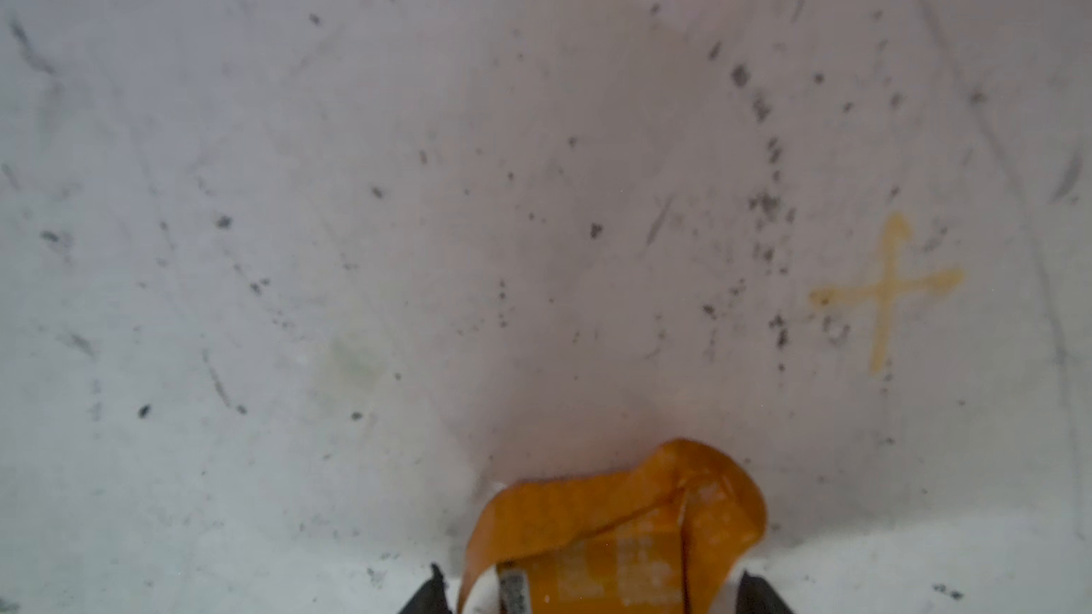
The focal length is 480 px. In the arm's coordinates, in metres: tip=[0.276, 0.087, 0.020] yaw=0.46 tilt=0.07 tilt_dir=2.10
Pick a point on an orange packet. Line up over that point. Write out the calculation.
Orange packet: pixel (614, 551)
Going straight down, the gripper lands at: (587, 607)
Gap right in the picture ≈ 0.005 m
Gap up in the picture ≈ 0.021 m
Picture right, in the arm's axes = (cos(yaw), sin(yaw)) = (cos(0.46), sin(0.46)) = (0.896, 0.444)
Picture up, in the arm's axes = (-sin(yaw), cos(yaw)) = (-0.444, 0.896)
Move = gap right × picture right + gap up × picture up = 0.005 × (0.896, 0.444) + 0.021 × (-0.444, 0.896) = (-0.005, 0.021) m
Target = tip + move = (0.276, 0.087) + (-0.005, 0.021) = (0.271, 0.108) m
Distance to move = √((-0.005)² + 0.021²) = 0.022 m
Lined up before the move (within 0.02 m)? 0.022 ≥ 0.02, so no
